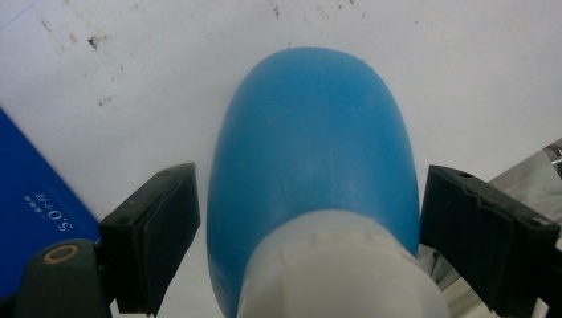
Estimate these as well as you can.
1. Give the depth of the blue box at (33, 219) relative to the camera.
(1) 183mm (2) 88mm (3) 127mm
1
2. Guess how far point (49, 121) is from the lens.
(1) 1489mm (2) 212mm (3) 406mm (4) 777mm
2
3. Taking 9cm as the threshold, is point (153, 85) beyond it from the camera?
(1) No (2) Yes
2
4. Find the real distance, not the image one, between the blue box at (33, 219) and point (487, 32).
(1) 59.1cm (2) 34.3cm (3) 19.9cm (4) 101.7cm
2
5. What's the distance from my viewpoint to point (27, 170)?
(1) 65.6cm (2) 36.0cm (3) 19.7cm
3
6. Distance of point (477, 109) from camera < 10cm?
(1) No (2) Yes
1
